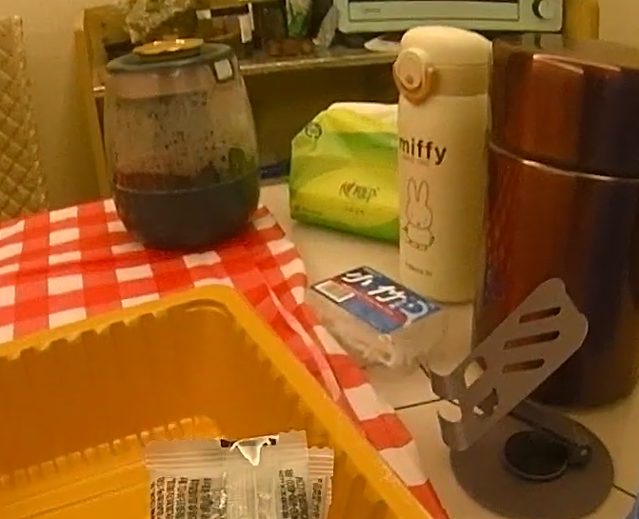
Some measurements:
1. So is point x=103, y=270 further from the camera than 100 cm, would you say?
no
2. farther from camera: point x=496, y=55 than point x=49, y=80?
no
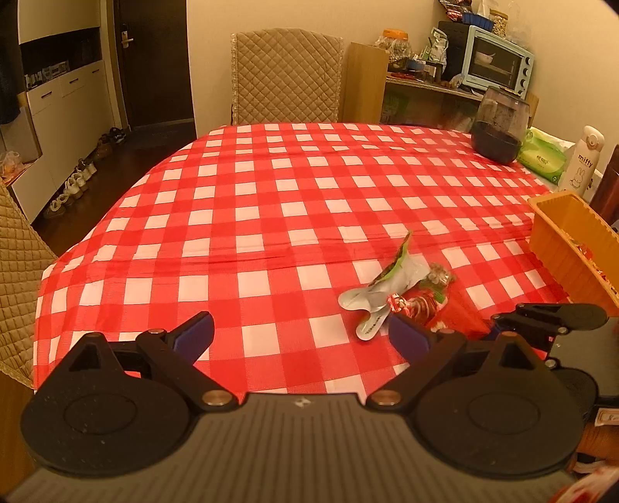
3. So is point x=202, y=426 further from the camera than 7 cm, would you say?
no
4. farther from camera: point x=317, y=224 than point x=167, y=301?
yes
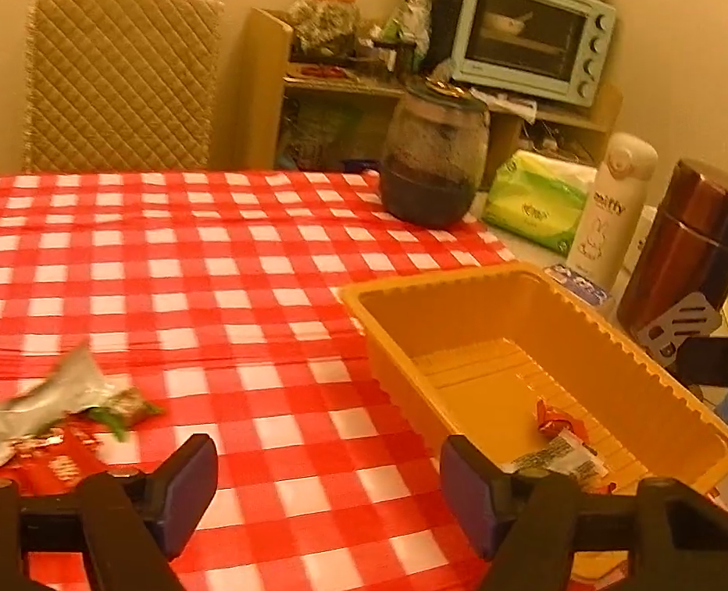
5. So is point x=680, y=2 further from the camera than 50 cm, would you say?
yes
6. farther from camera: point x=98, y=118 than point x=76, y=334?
yes
